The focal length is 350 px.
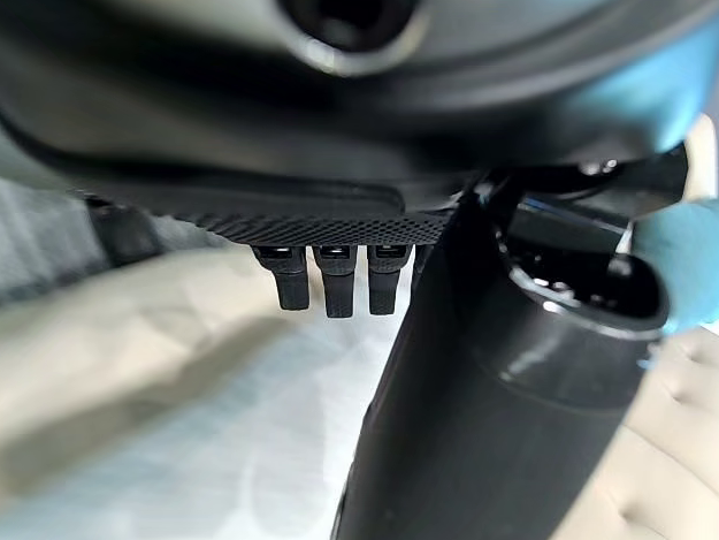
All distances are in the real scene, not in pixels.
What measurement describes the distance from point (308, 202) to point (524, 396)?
0.167ft

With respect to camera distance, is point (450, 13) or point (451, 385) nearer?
point (450, 13)

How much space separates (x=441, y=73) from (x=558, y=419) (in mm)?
56

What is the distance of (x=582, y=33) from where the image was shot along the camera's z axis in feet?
0.131

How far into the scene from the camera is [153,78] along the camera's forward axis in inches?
1.81

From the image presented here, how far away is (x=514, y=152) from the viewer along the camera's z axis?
5.2 cm

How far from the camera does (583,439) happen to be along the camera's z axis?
0.189 feet

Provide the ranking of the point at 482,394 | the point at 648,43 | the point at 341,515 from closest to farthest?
the point at 648,43
the point at 482,394
the point at 341,515

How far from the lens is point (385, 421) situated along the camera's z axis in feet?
0.256

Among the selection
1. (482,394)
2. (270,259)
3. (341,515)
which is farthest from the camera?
(270,259)

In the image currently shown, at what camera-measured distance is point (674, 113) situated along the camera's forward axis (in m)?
0.046

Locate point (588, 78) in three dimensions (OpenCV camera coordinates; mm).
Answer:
(29, -24, 43)

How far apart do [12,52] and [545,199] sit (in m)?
0.075

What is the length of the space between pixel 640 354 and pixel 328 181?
5.7 cm

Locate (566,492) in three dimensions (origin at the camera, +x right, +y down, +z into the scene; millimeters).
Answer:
(39, 42, 63)

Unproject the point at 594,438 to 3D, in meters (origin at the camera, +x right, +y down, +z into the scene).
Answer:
(0.041, 0.029, 0.058)

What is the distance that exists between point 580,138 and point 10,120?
8.4cm

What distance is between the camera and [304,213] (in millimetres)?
71

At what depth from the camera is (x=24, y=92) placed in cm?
4.9

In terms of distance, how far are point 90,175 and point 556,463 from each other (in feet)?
0.308

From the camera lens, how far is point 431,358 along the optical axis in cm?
6.7

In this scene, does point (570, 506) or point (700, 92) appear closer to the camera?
point (700, 92)
